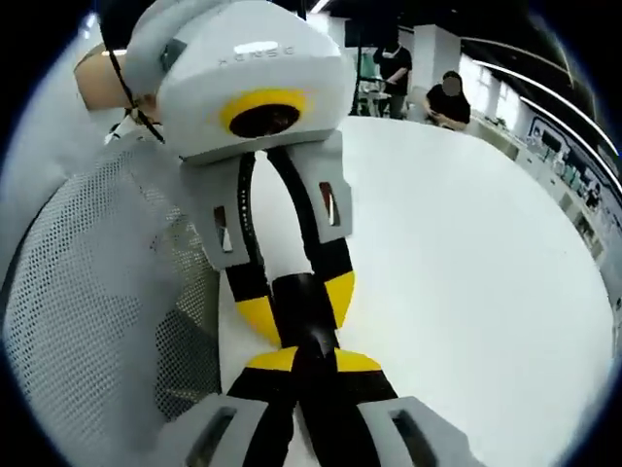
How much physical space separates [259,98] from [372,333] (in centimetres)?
16.6

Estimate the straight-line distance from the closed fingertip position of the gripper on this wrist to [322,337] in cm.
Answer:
1.6

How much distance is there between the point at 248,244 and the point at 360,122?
0.624 meters

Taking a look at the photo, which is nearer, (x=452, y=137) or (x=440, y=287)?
(x=440, y=287)

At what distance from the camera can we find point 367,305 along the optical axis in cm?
16.7

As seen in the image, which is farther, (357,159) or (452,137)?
(452,137)

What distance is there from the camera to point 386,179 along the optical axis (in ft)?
0.999

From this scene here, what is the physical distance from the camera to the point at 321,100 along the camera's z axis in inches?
2.07

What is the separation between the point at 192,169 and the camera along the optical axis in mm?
94

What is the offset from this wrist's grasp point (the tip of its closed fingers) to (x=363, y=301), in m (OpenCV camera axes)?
(0.034, -0.009, 0.043)

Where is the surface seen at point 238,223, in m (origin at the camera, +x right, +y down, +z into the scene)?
(-0.044, -0.015, 0.116)

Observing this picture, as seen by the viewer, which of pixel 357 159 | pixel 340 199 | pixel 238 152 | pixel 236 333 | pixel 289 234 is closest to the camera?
pixel 238 152

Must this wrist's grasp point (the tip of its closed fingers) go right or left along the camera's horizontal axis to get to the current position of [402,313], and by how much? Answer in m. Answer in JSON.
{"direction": "right", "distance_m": 0.068}

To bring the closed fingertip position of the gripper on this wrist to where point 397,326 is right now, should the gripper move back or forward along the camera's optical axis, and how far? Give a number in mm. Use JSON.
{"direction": "forward", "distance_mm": 25}

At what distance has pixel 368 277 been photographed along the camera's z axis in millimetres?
186

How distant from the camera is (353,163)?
0.339 m

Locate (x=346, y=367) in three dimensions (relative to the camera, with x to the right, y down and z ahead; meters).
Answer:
(0.016, 0.056, 0.084)

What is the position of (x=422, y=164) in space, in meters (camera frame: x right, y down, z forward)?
(0.227, -0.172, 0.354)

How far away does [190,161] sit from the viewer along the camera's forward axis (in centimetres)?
8.4

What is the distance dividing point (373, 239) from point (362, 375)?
0.162 meters

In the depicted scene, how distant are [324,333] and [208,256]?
0.321 feet

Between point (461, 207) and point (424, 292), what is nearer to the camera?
point (424, 292)

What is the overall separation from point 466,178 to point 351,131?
31.6 cm

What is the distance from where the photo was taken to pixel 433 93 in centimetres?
121.6

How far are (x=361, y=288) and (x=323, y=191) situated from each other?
9.9 cm

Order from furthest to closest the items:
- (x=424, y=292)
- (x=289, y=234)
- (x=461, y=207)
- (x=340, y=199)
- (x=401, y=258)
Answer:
(x=461, y=207) > (x=289, y=234) > (x=401, y=258) > (x=424, y=292) > (x=340, y=199)

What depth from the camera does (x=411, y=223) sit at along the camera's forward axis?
23.6 centimetres
